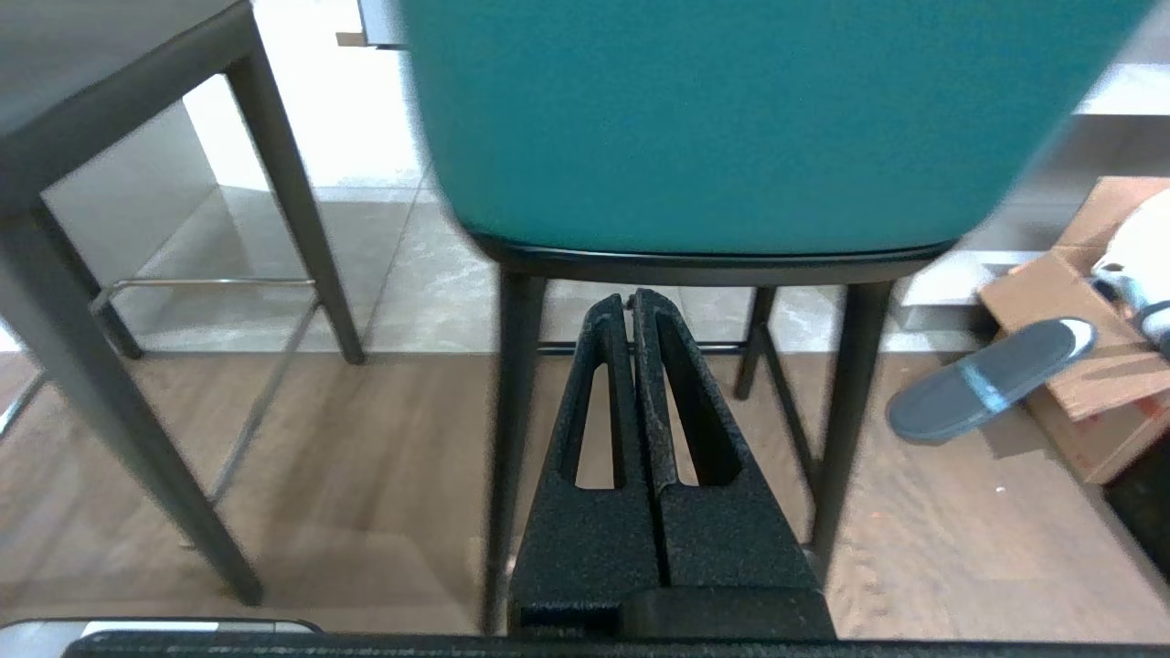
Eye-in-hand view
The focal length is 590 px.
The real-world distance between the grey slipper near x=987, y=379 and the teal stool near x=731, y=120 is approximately 0.824 m.
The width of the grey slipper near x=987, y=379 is 0.099 m.
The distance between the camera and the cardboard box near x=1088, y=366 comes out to 0.815 m.
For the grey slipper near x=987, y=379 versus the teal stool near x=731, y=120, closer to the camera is the teal stool.
